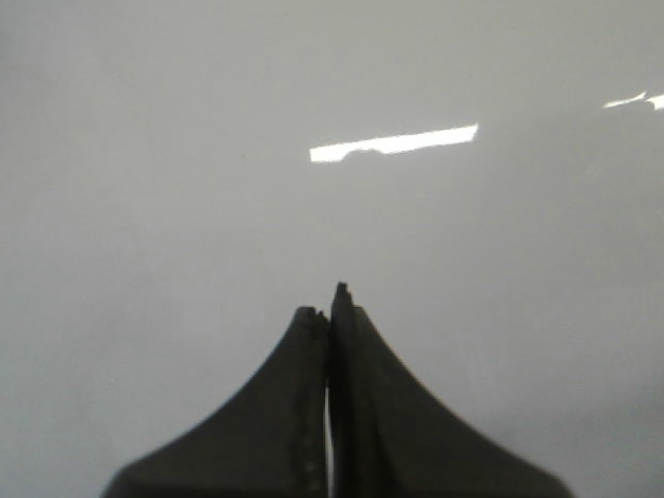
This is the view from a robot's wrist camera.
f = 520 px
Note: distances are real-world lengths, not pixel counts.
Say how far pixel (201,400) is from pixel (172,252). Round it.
0.11 m.
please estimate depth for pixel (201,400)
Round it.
0.37 m.
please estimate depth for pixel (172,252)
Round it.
0.36 m.
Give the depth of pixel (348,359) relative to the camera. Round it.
0.10 m.
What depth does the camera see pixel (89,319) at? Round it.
0.36 m.
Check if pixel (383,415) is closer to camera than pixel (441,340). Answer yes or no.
Yes.
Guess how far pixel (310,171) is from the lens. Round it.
0.36 m.
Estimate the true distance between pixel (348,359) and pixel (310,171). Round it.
0.27 m.
